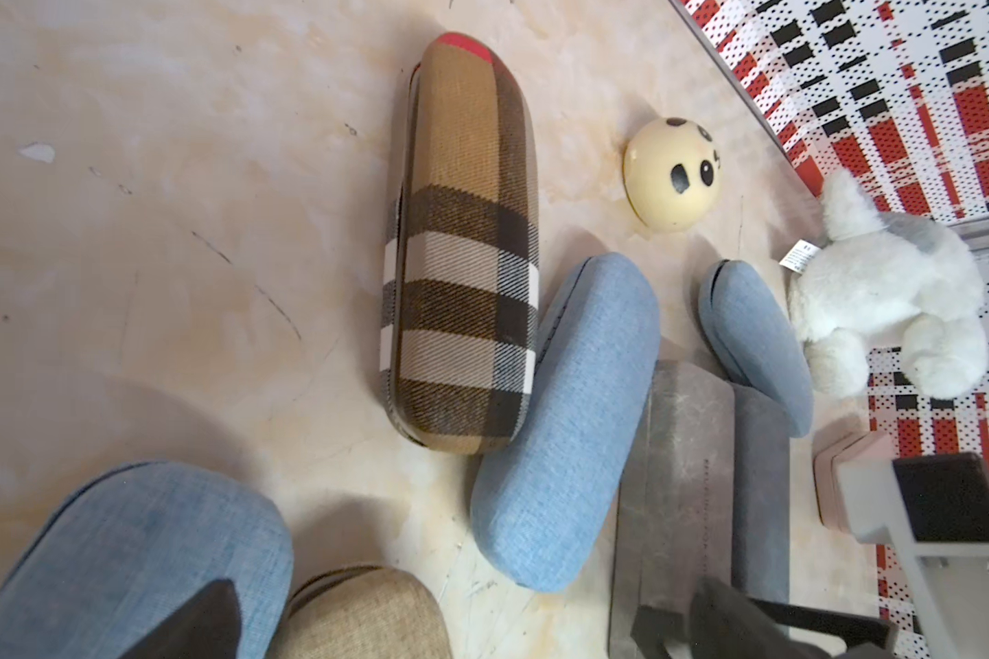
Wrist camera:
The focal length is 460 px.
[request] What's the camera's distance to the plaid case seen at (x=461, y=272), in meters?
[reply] 0.164
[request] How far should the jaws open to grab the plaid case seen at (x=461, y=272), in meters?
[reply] 0.059
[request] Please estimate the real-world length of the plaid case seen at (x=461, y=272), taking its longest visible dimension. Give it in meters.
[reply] 0.152
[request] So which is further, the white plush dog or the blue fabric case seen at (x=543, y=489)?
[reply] white plush dog
